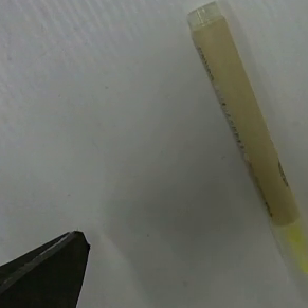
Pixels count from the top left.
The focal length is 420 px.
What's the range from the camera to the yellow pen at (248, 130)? It's about 14.7 cm away.
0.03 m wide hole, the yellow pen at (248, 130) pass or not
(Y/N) Y
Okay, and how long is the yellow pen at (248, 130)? It measures roughly 10.9 cm.
